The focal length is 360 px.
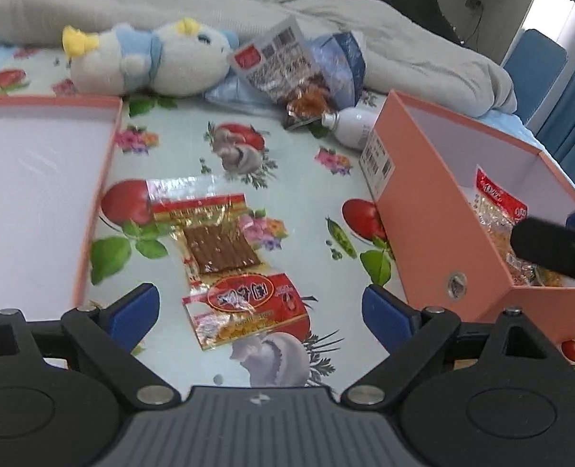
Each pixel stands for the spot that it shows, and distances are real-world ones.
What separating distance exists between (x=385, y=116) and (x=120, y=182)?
32.5cm

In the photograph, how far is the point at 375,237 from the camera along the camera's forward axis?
15.57 inches

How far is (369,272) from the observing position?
1.160 ft

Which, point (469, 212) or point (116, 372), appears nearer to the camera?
point (116, 372)

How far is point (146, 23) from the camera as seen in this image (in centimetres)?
48.8

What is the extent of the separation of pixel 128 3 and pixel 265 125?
1.272 feet

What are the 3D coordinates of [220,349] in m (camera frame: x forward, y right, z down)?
(0.252, -0.048, 0.086)

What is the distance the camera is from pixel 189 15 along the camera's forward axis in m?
0.54

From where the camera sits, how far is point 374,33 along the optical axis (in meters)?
0.79

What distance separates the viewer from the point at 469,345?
0.285 feet

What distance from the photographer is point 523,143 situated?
19.12 inches

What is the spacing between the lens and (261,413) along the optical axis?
2.26 inches

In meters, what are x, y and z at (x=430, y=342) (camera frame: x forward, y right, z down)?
(0.081, 0.036, 0.027)

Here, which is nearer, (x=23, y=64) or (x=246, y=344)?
(x=246, y=344)

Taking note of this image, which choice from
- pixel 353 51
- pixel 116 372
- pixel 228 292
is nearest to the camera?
pixel 116 372

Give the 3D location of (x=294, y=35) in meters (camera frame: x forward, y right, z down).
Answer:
(0.445, 0.014, -0.276)

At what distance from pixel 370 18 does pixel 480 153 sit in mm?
542

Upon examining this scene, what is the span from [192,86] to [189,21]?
0.320 ft

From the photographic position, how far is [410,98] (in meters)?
0.43

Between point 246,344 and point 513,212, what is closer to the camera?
point 246,344

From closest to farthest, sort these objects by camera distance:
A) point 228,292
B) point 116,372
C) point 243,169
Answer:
1. point 116,372
2. point 228,292
3. point 243,169

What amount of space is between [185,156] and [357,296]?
242 mm

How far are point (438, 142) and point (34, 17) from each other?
0.72 m
